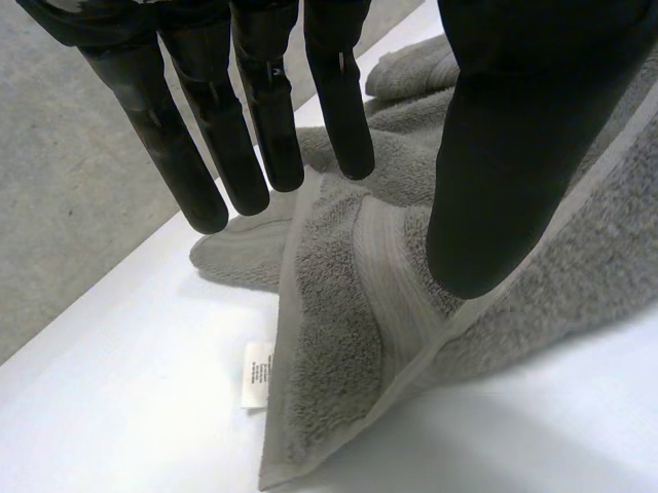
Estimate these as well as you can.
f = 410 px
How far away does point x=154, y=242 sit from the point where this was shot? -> Its depth is about 62.5 cm.
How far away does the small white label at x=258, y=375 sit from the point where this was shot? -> Its depth is about 37.3 cm.
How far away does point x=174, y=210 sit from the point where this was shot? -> Its depth is about 66.6 cm.
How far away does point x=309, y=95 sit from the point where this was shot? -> Its depth is about 76.9 cm.
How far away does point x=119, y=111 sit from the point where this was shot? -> Its depth is about 59.7 cm.
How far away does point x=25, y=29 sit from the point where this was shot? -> Its depth is about 52.1 cm.
